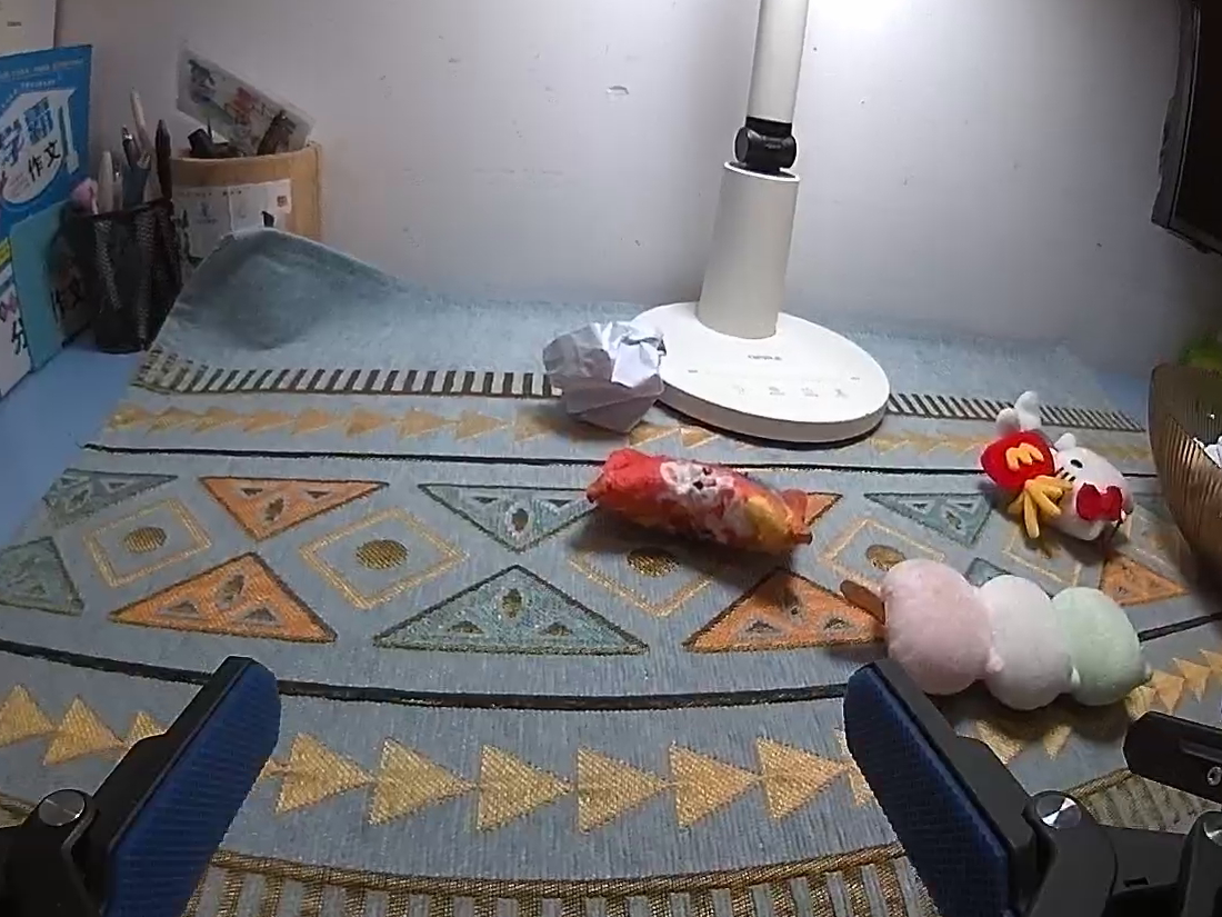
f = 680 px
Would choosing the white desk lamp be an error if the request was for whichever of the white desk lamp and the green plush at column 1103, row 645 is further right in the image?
yes
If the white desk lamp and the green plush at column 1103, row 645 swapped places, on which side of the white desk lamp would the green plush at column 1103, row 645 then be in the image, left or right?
left
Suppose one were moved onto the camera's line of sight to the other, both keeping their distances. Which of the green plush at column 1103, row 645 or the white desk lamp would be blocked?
the white desk lamp
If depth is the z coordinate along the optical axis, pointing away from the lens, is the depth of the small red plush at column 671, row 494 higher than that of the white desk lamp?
no
